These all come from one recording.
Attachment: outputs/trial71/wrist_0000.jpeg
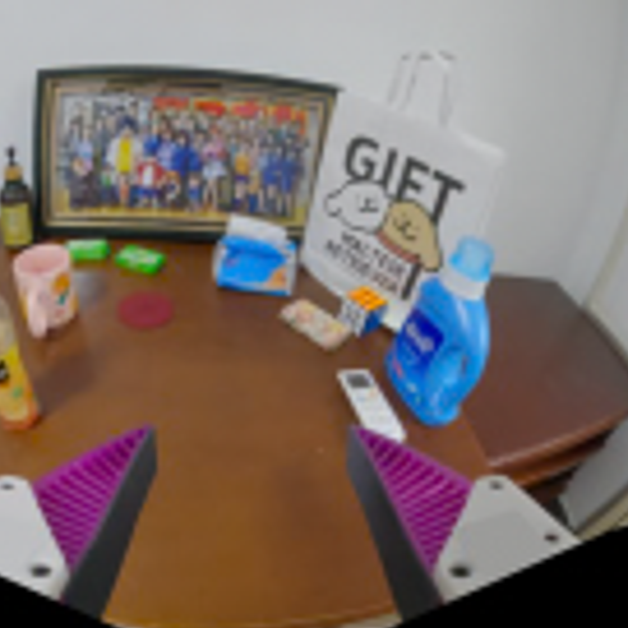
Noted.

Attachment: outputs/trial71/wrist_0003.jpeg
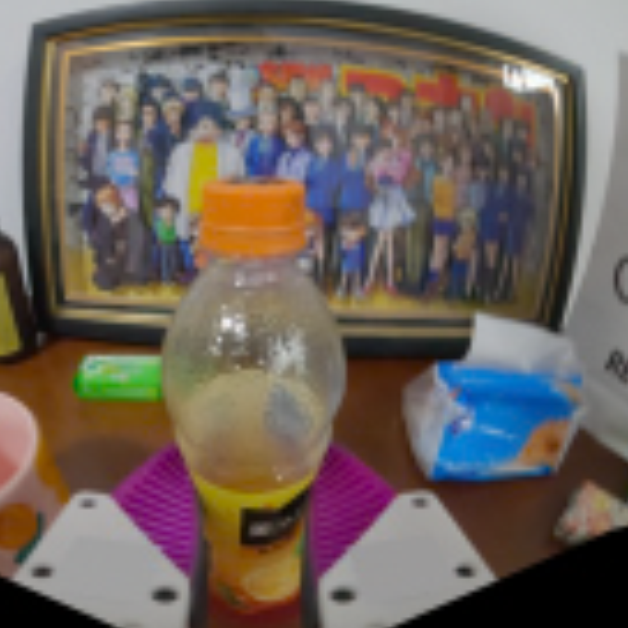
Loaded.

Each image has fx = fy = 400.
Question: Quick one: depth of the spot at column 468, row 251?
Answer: 40.6 centimeters

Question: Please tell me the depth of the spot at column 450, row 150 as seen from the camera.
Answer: 36.9 centimeters

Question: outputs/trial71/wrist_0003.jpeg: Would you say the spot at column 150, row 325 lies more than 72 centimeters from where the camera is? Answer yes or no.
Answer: no

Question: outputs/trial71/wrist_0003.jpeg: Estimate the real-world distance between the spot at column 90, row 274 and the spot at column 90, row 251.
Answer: 2.6 centimeters

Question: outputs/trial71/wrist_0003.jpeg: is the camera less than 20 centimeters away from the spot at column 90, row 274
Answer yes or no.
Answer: no

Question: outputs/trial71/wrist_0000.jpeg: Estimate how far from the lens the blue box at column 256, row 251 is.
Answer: 68.9 centimeters

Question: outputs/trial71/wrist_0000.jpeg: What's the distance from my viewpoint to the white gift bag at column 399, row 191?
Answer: 61.1 centimeters

